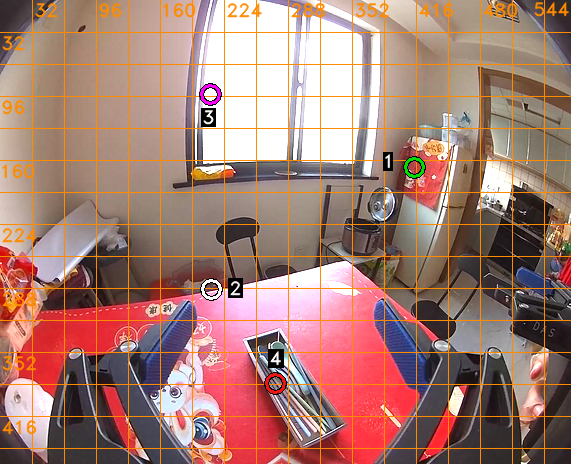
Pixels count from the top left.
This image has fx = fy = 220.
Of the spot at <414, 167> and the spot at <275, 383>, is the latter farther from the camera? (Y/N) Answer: N
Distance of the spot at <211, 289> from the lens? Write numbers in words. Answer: one hundred twenty-five centimetres
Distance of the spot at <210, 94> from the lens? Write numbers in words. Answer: one hundred six centimetres
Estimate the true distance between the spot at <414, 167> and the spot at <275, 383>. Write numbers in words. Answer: one hundred eighty-eight centimetres
